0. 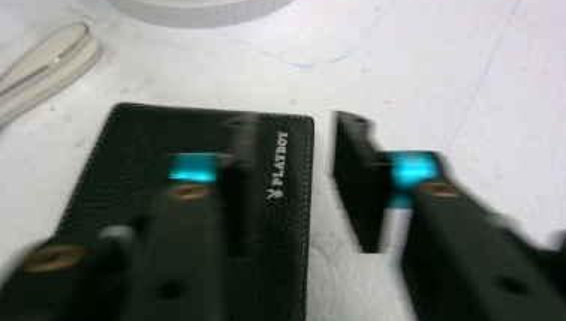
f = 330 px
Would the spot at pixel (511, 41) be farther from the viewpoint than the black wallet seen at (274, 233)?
Yes
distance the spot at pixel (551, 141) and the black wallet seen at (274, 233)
14.9 cm
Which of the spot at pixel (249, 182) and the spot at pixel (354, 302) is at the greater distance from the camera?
The spot at pixel (354, 302)
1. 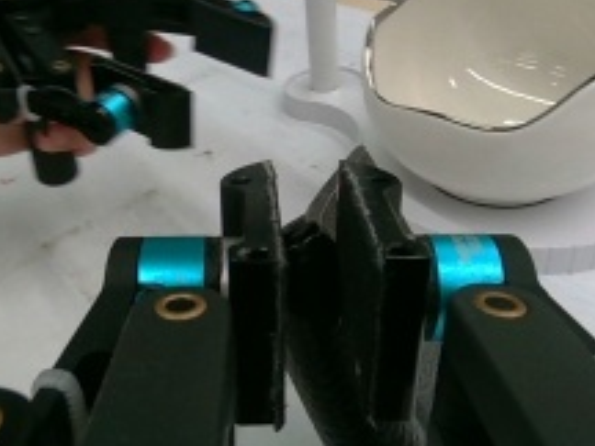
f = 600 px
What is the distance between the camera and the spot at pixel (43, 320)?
27.8 cm
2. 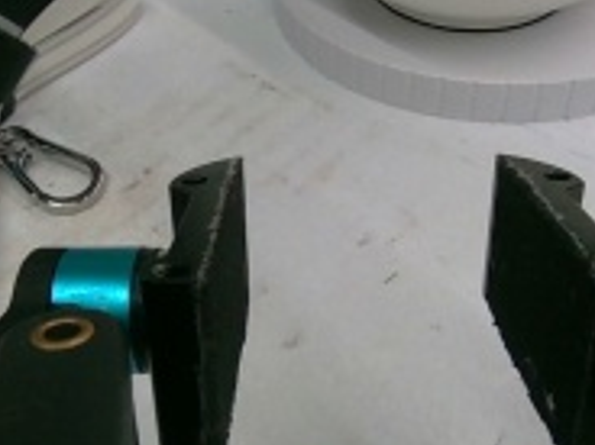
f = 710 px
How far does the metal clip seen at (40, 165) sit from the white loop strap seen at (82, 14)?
7.0 cm
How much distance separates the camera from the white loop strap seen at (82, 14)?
26.6 cm
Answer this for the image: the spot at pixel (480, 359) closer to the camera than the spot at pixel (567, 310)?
No
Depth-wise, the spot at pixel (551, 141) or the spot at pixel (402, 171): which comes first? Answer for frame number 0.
The spot at pixel (402, 171)
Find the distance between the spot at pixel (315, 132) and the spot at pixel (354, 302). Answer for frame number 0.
8.0 cm
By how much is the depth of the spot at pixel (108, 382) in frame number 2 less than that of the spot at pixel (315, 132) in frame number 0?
9.9 cm
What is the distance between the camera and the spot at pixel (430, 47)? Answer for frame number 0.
20.3 cm
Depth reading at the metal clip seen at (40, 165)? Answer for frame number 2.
22.8 cm
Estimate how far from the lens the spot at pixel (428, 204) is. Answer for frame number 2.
20.4 cm
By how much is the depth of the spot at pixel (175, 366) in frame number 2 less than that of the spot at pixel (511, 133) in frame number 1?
15.5 cm
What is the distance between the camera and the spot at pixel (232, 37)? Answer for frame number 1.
24.8 cm
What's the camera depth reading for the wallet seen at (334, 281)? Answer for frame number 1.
10.7 cm
